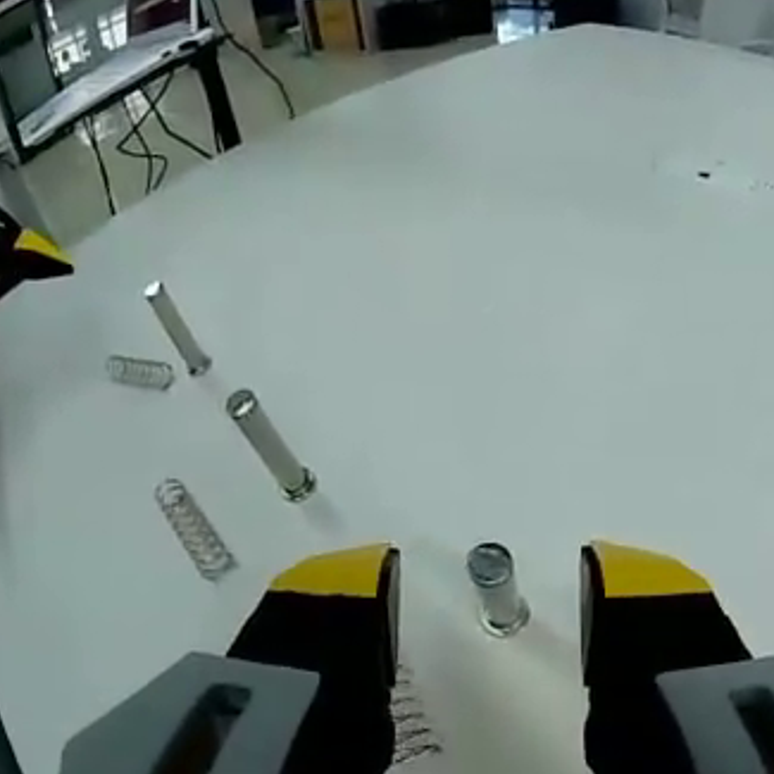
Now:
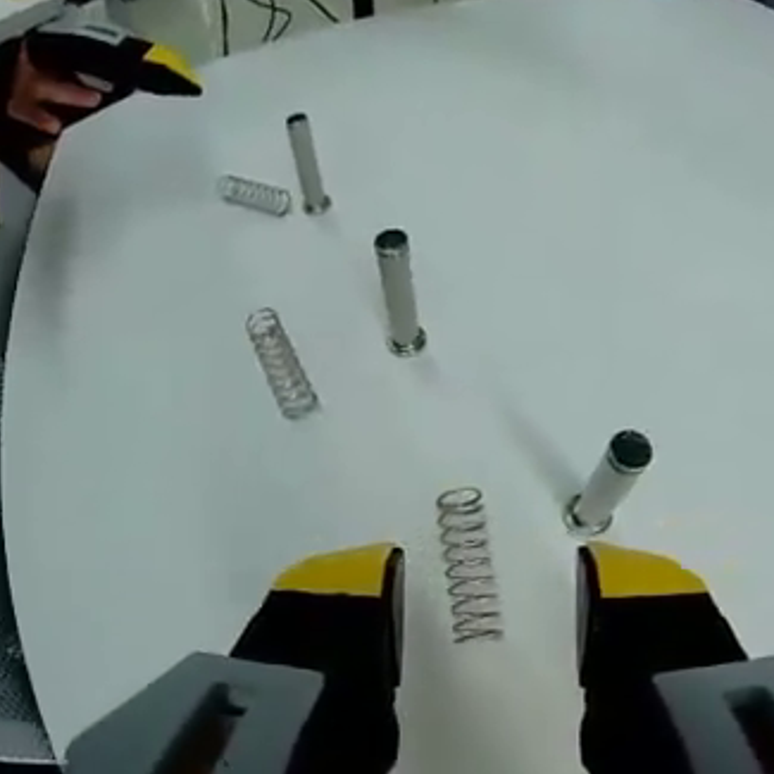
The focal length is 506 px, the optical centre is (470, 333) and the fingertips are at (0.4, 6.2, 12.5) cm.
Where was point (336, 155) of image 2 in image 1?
[212, 308]
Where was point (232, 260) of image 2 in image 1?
[132, 439]
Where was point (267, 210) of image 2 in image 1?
[152, 386]
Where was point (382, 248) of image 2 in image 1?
[235, 411]
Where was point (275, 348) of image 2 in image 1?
[186, 516]
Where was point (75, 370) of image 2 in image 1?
[25, 570]
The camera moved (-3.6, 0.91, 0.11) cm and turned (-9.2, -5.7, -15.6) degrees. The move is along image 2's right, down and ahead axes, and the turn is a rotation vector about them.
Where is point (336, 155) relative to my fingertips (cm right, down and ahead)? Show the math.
Match in image 1: (212, 308)
Lens distortion: too large to triangulate
Depth by eye ~ 30.8 cm
Right of the camera ~ -8.7 cm
Down from the camera ~ -11.6 cm
From the fingertips = (right, down, depth) - fingertips = (-8.7, -11.6, 30.8) - (0.4, 6.2, 12.5) = (-9.1, -17.8, 18.3) cm
Between the fingers? no
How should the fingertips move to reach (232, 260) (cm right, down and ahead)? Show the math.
Match in image 1: (132, 439)
Lens distortion: too large to triangulate
Depth by eye ~ 24.6 cm
Right of the camera ~ -12.7 cm
Down from the camera ~ -3.8 cm
From the fingertips = (right, down, depth) - fingertips = (-12.7, -3.8, 24.6) - (0.4, 6.2, 12.5) = (-13.1, -10.0, 12.1) cm
Between the fingers? no
